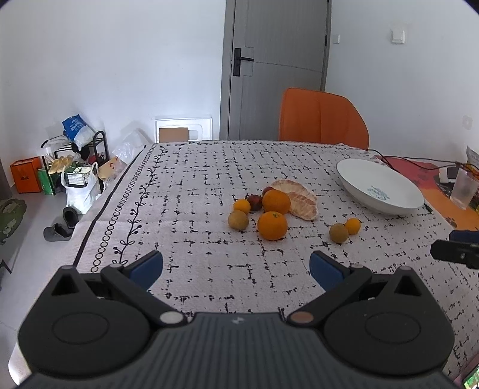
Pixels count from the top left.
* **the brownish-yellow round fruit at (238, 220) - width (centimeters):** 3
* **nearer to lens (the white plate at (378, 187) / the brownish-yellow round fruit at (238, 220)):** brownish-yellow round fruit
